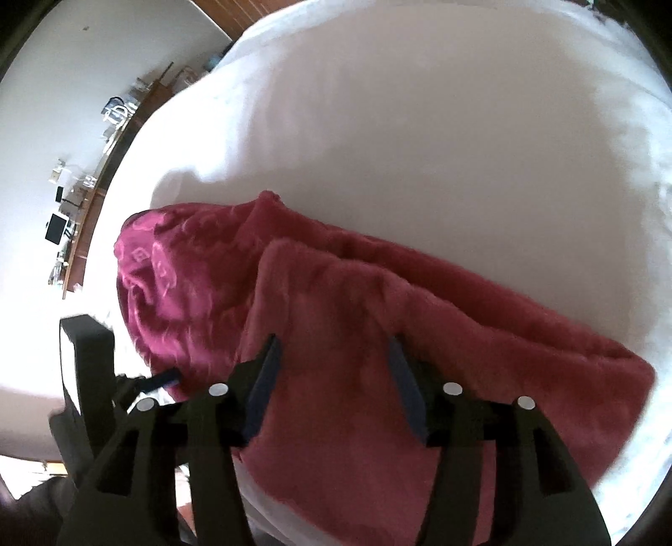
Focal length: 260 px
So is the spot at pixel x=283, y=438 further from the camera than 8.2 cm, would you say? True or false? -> true
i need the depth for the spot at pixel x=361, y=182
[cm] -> 19.6
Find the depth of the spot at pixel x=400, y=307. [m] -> 0.123
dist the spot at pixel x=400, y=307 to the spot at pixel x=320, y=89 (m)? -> 0.255
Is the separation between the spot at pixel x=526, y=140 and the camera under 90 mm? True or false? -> false
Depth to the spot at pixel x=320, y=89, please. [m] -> 0.235
